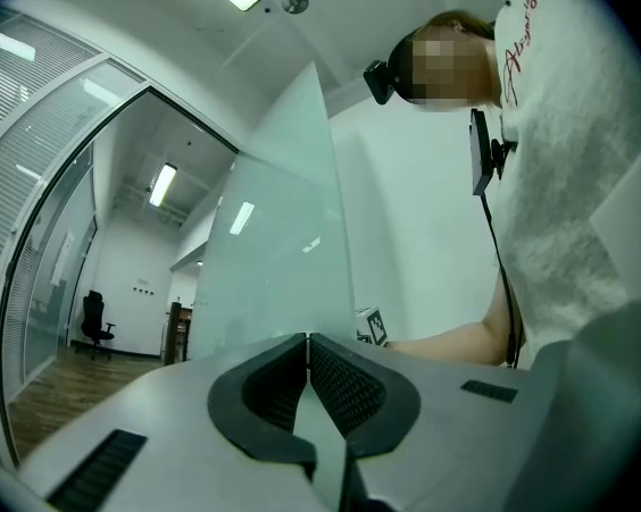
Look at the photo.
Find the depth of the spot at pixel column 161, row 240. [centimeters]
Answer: About 270.0 centimeters.
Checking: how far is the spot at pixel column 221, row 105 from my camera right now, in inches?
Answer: Looks like 38.4 inches.
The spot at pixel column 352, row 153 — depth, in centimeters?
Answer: The depth is 85.1 centimeters.
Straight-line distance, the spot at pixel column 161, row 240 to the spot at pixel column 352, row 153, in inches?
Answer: My estimate is 153.7 inches.
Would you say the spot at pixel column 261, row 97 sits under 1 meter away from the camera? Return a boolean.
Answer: False
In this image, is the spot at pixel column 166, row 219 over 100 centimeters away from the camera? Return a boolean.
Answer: True
